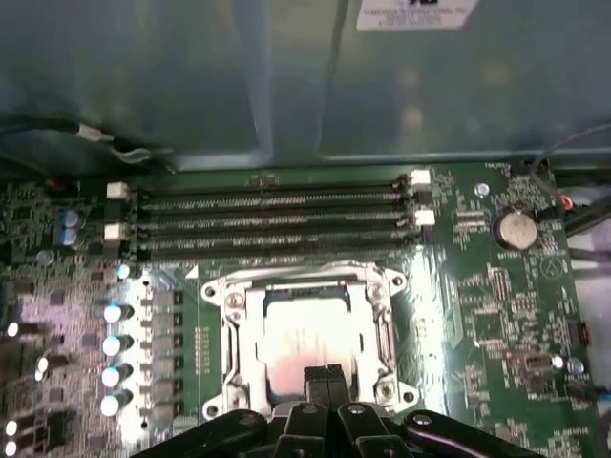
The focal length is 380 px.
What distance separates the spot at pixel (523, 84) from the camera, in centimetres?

13.8 centimetres

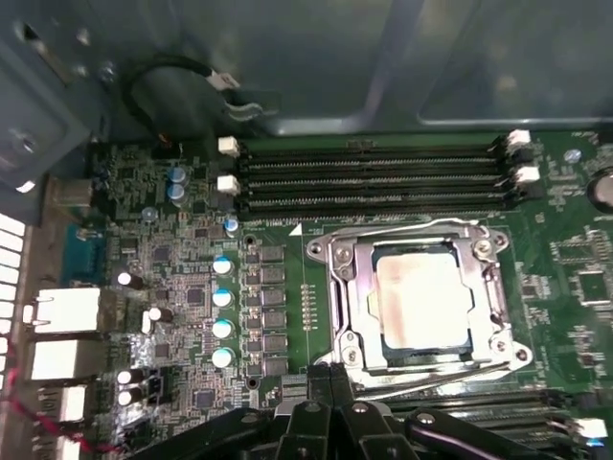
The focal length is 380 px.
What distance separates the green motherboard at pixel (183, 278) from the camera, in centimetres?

18.1 centimetres

